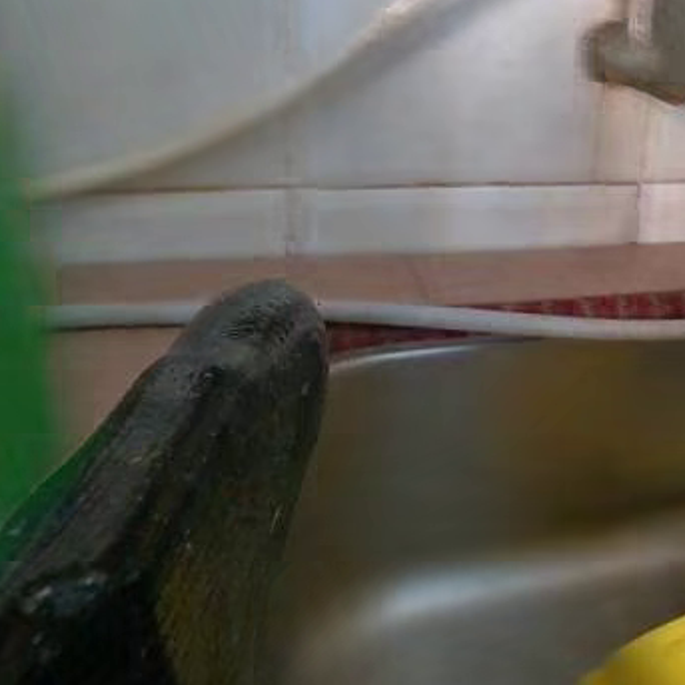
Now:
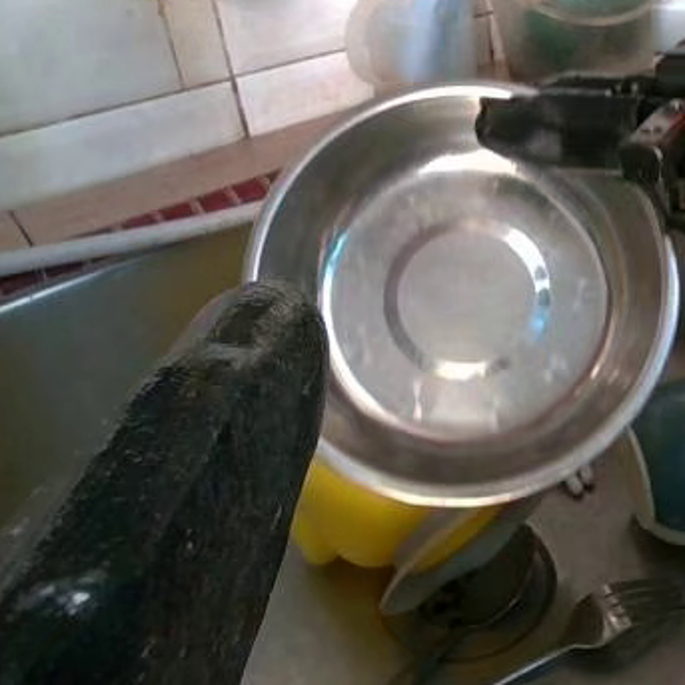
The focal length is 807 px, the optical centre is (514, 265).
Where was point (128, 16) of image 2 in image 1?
[572, 105]
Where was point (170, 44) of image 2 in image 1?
[598, 139]
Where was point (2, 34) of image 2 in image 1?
[465, 98]
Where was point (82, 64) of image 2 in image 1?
[518, 139]
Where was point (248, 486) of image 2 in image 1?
on the gripper
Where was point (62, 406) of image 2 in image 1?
[406, 465]
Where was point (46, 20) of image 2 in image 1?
[505, 93]
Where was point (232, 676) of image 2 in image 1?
on the gripper
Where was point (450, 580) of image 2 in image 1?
out of view
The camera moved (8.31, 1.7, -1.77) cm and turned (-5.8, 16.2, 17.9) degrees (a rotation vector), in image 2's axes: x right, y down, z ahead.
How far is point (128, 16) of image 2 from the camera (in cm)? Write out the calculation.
Match in image 1: (572, 105)
Lens distortion: small
Without the rotation = (572, 105) rotated by (5.8, -16.2, -17.9) degrees = (274, 39)
Disparity in x = 274 − 128 = 146 px
Pixels from centre = 274 − 514 = -240 px
Depth = (focal length × move right − pixels from centre × move ahead) / disparity = (807 × 8.31 − (-240) × (-1.77)) / 146 = (6706.17 − 424.8) / 146 = 6281.37 / 146 = 43.0 cm
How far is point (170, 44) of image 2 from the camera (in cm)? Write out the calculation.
Match in image 1: (598, 139)
Lens distortion: small
Without the rotation = (598, 139) rotated by (5.8, -16.2, -17.9) degrees = (313, 67)
Disparity in x = 313 − 170 = 143 px
Pixels from centre = 313 − 514 = -201 px
Depth = (focal length × move right − pixels from centre × move ahead) / disparity = (807 × 8.31 − (-201) × (-1.77)) / 143 = (6706.17 − 355.77) / 143 = 6350.4 / 143 = 44.4 cm
